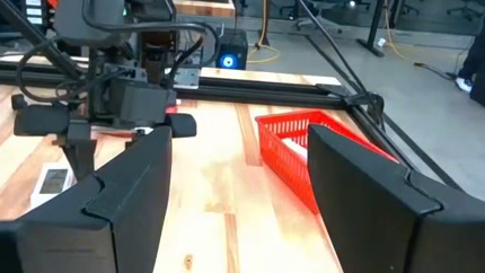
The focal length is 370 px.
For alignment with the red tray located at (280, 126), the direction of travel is right.
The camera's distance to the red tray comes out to 51.3 cm.
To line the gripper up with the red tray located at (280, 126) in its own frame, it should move 8.4 cm to the right and 18.2 cm down.
